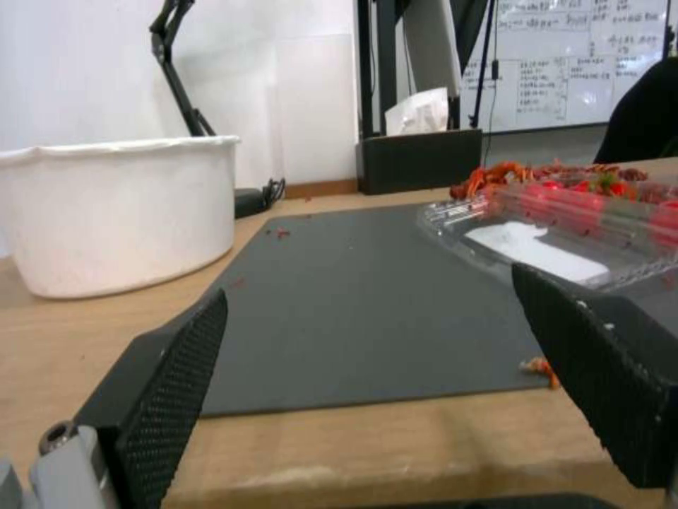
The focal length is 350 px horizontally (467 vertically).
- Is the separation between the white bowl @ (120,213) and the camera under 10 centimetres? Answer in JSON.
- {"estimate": false}
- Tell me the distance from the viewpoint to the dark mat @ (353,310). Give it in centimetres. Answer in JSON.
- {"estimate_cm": 20.9}
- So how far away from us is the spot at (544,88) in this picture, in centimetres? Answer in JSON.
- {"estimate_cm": 237.2}
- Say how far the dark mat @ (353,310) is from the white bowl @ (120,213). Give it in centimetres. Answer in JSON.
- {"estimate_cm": 19.1}
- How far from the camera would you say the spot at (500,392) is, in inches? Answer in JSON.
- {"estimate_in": 5.2}
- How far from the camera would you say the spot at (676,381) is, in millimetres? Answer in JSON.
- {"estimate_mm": 66}
